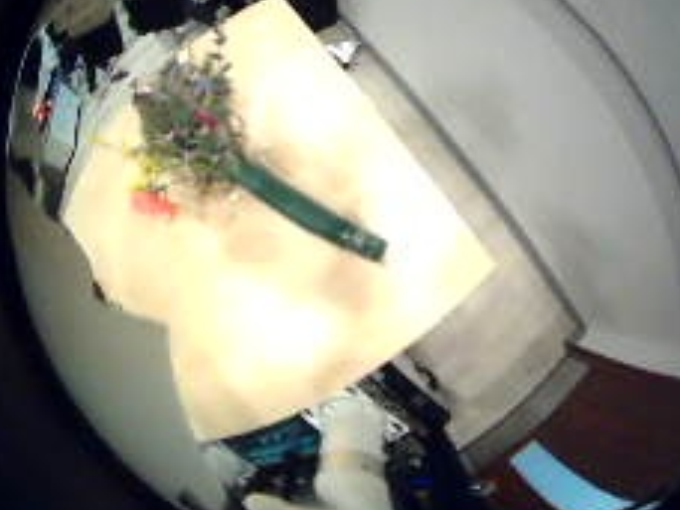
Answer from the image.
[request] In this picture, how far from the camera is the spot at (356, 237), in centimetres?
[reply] From the lens, the spot at (356, 237) is about 30.6 centimetres away.
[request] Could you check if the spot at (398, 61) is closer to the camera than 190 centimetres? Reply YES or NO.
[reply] YES
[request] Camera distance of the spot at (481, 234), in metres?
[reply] From the lens, the spot at (481, 234) is about 0.965 metres away.
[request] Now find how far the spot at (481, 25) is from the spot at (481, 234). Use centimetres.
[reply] The spot at (481, 234) and the spot at (481, 25) sit about 92.1 centimetres from each other.
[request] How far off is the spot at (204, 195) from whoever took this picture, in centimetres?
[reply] Seen from the camera, the spot at (204, 195) lies at a depth of 36.0 centimetres.
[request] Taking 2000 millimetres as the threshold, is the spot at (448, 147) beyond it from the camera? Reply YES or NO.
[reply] NO
